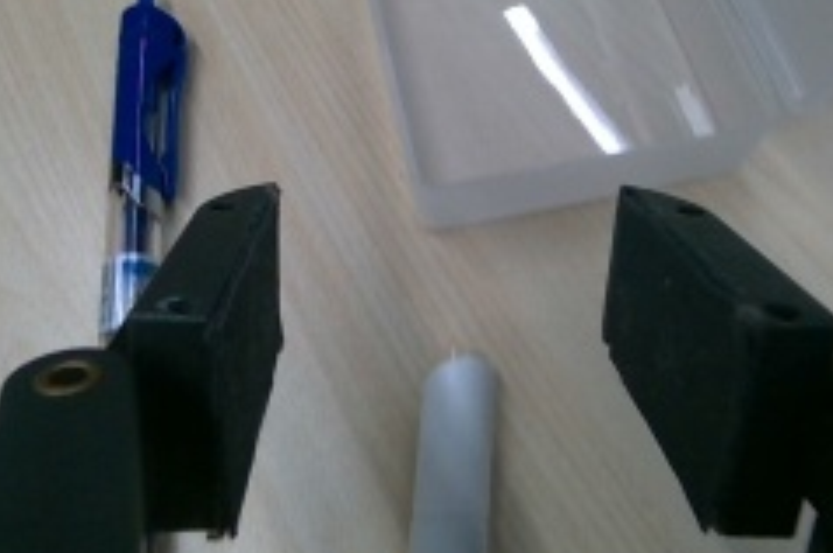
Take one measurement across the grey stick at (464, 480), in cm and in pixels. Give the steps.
Real size ≈ 1.3 cm
Opposite edges: (416, 477), (493, 482)
Apparent size = √((493 - 416)² + (482 - 477)²) = 77 px
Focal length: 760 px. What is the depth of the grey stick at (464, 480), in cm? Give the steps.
Depth = focal length · real size / apparent size = 760 · 1.3 / 77 = 12.8 cm
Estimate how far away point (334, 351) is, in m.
0.150
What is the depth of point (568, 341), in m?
0.147
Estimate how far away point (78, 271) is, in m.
0.163
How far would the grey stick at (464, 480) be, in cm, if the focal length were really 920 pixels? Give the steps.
Depth = focal length · real size / apparent size = 920 · 1.3 / 77 = 15.5 cm
